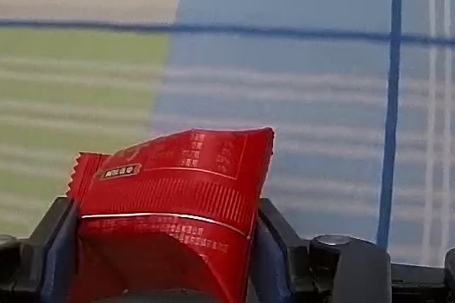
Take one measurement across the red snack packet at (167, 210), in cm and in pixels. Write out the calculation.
Actual size ≈ 3.3 cm
Edge pixels: (164, 291), (171, 134)
Size in pixels = √((171 - 164)² + (291 - 134)²) = 157 px
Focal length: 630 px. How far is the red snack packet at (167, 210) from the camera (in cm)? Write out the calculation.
Distance = focal length × actual size / size in pixels = 630 × 3.3 / 157 = 13.2 cm
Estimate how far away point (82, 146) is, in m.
0.200
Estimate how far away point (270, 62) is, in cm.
20.1
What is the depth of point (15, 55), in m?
0.229
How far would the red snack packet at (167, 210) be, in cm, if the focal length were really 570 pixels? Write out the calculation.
Distance = focal length × actual size / size in pixels = 570 × 3.3 / 157 = 12.0 cm
